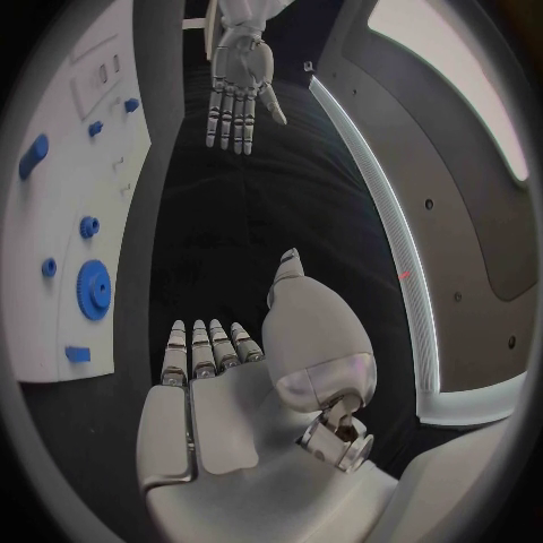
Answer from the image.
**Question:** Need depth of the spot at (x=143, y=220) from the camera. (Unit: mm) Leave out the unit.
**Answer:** 272

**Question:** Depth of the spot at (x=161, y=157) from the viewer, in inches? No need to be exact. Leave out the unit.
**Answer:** 13

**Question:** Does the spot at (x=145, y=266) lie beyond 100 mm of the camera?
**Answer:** Yep

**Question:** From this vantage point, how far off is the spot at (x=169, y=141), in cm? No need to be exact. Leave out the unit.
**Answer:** 38

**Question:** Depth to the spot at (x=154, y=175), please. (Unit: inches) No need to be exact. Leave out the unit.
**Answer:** 12

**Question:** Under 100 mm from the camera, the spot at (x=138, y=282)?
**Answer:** Nope

